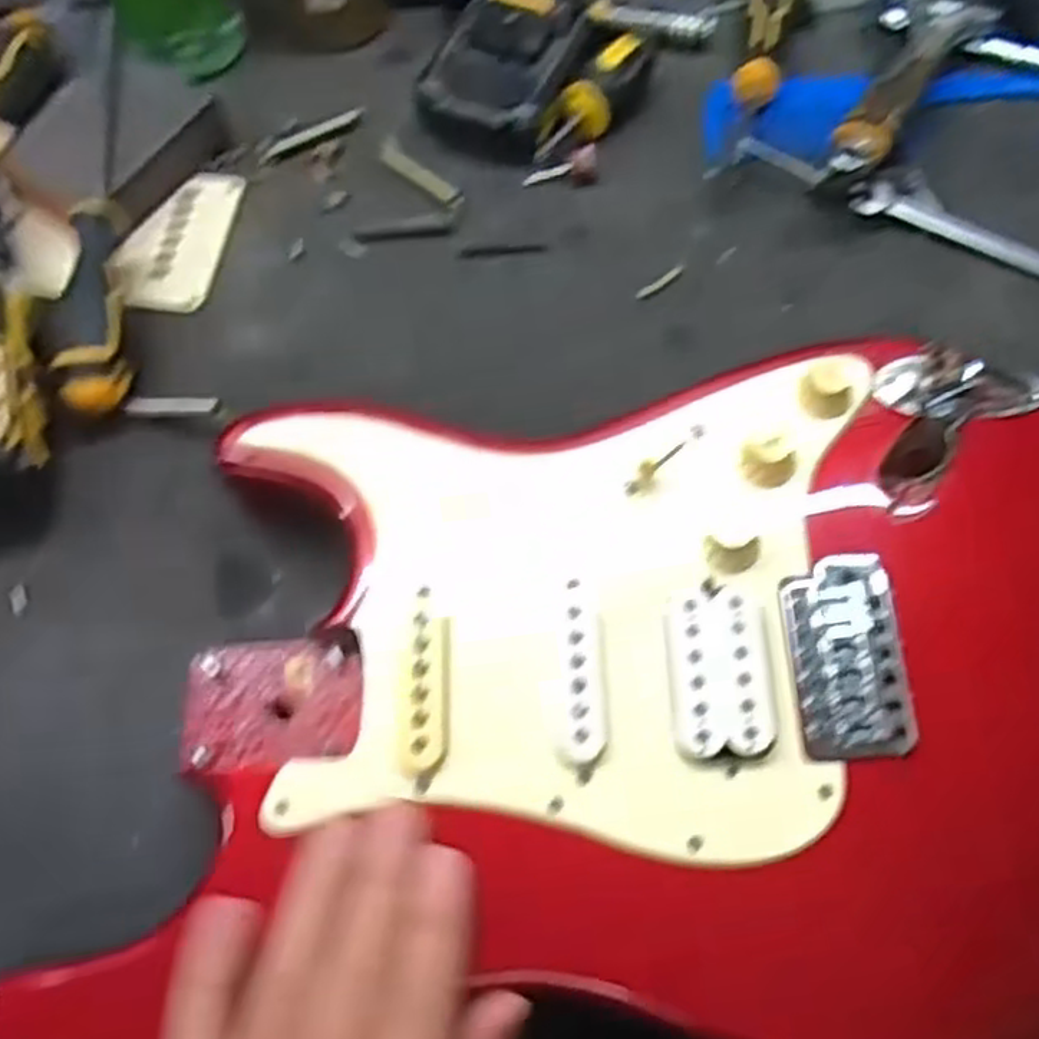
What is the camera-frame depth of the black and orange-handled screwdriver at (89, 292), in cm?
47.9
